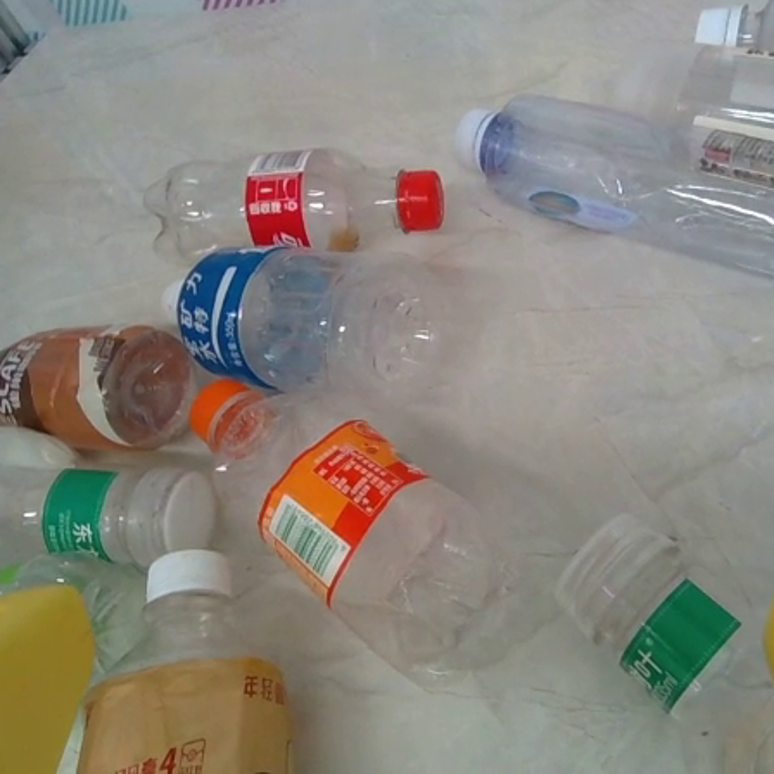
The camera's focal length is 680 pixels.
Would pushing the blue-labelled bottle seen at (275, 317) toward the white-capped brownish bottle seen at (102, 389) send it rightward in this image?
Answer:
no
To push the white-capped brownish bottle seen at (102, 389) away from the blue-labelled bottle seen at (275, 317), which side of the white-capped brownish bottle seen at (102, 389) does my hand go on, right or left, from the camera's view?
Answer:
right
